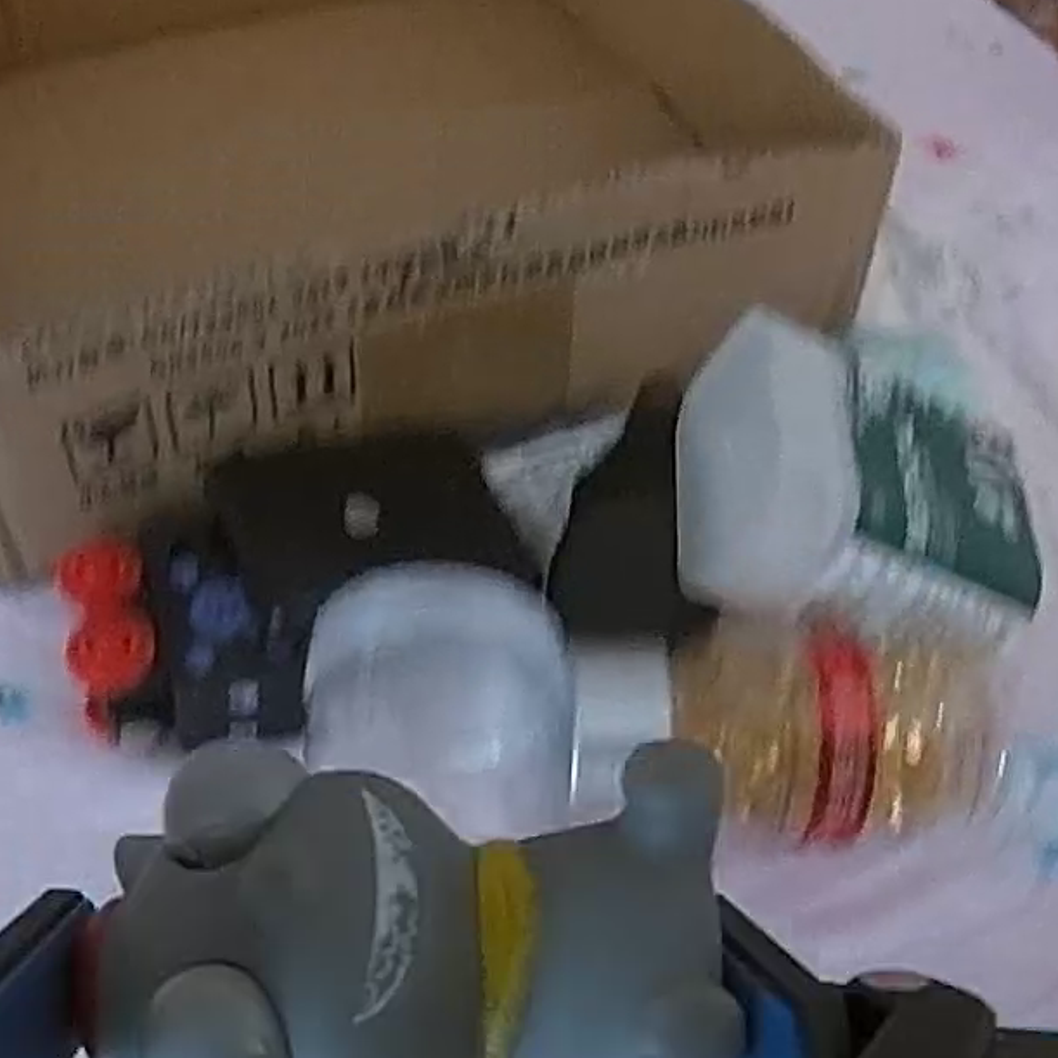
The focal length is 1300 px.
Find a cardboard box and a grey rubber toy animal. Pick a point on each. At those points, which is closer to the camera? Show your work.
Cardboard box: pixel (283, 146), depth ≈ 40.0 cm
Grey rubber toy animal: pixel (321, 982), depth ≈ 11.3 cm
Compare the depths: 11.3 < 40.0
Closer: grey rubber toy animal
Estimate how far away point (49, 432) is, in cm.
27.3
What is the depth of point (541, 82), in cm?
42.7
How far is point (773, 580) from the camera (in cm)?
25.9
